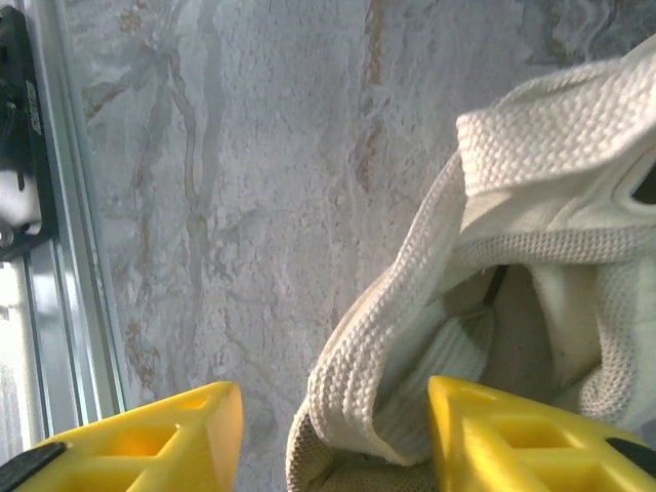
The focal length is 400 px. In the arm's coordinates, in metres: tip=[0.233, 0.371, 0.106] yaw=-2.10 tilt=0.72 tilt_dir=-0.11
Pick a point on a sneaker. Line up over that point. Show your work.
Sneaker: at (551, 215)
Going straight down, the gripper lands at: (333, 398)
Error right in the picture ≈ 0.049 m
Error up in the picture ≈ 0.038 m
Picture right, in the arm's axes = (cos(yaw), sin(yaw)) = (cos(-2.10), sin(-2.10)) = (-0.505, -0.863)
Picture up, in the arm's axes = (-sin(yaw), cos(yaw)) = (0.863, -0.505)
Move = error right × picture right + error up × picture up = 0.049 × (-0.505, -0.863) + 0.038 × (0.863, -0.505) = (0.008, -0.061) m
Target = tip + move = (0.233, 0.371) + (0.008, -0.061) = (0.241, 0.310) m
Length of the move = √(0.008² + (-0.061)²) = 0.062 m
Already lined up (within 0.02 m)? 0.062 ≥ 0.02, so no
